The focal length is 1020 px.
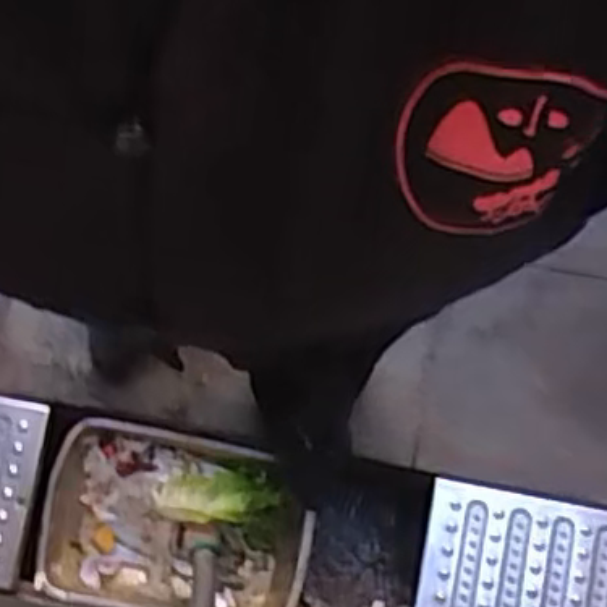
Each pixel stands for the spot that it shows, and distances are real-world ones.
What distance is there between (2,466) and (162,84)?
3.831 feet

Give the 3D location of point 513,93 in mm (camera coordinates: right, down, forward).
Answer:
(46, -46, 227)

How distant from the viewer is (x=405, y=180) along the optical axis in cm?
26.3

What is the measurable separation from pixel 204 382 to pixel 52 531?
291 millimetres

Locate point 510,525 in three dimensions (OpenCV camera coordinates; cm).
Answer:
(26.9, 28.8, 131.4)

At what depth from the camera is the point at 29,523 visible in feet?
4.334

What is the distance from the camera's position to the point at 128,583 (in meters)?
1.366

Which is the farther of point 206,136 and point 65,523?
point 65,523

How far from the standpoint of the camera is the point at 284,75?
23.9 centimetres

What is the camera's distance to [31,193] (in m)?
0.286

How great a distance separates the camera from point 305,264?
0.299 m

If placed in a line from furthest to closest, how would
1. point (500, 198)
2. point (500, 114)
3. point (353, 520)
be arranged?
1. point (353, 520)
2. point (500, 198)
3. point (500, 114)

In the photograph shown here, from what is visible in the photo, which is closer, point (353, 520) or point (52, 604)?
point (52, 604)

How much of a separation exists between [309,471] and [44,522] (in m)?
0.363

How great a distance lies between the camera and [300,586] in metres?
1.328

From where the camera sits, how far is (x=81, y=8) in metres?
0.232

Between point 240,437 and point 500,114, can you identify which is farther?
point 240,437

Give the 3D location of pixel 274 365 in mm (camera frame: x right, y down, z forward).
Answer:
(-37, 79, 1302)

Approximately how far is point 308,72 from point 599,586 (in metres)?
1.201

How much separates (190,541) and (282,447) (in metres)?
0.187

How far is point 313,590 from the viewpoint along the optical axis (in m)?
1.400

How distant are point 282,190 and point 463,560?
1101mm

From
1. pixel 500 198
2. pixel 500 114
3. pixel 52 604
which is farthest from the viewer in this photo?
pixel 52 604
